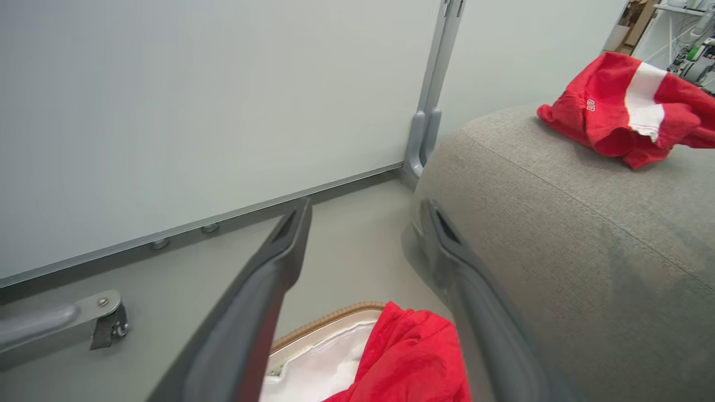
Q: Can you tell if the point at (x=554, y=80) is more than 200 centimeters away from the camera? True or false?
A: false
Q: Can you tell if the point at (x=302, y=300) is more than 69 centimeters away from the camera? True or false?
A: false
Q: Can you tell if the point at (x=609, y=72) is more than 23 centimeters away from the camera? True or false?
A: true
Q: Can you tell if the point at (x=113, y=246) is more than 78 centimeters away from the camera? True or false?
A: false
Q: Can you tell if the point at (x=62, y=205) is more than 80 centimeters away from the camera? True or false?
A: false
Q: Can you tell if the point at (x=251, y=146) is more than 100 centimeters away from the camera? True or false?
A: false
